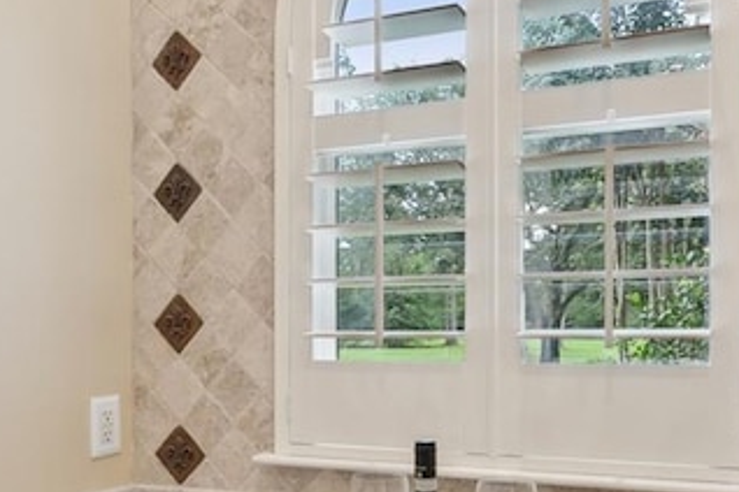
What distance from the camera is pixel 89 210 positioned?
1.63m

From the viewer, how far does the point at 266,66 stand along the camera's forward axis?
1626 millimetres

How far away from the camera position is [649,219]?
126 cm

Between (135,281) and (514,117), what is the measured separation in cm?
86

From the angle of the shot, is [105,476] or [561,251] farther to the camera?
[105,476]

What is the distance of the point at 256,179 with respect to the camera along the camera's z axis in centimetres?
162

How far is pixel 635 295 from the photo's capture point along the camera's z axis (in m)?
1.27

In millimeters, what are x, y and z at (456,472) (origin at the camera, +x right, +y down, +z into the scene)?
(151, 392, 1353)

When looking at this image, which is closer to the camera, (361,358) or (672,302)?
(672,302)

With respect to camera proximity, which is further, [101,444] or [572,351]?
[101,444]

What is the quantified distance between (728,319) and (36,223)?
3.94 ft

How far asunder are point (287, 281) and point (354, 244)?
150 mm

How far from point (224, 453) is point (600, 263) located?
2.69ft

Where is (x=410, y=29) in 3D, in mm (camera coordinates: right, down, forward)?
(75, -383, 1481)

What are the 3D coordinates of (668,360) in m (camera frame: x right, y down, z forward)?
(0.48, 0.18, 1.25)

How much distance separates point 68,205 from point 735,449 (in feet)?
4.13

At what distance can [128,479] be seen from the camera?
1.67 meters

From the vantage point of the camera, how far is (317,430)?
1496mm

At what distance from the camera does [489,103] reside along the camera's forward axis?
1408mm

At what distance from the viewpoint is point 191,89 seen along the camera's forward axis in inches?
66.9

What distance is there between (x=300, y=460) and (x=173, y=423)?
0.32 meters
